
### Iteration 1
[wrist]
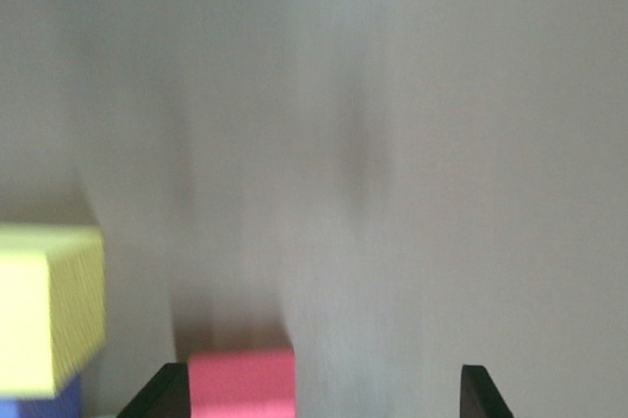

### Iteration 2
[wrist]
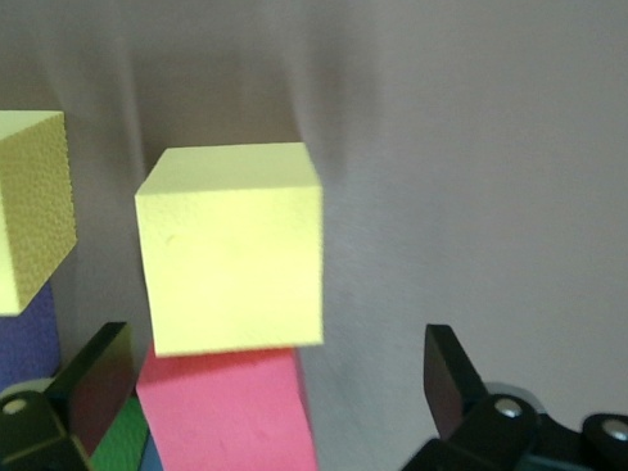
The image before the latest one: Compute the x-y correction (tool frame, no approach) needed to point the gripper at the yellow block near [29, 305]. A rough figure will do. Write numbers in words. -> Twelve centimetres left / three centimetres up
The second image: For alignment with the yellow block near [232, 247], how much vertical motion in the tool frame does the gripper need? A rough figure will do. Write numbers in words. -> Four centimetres up
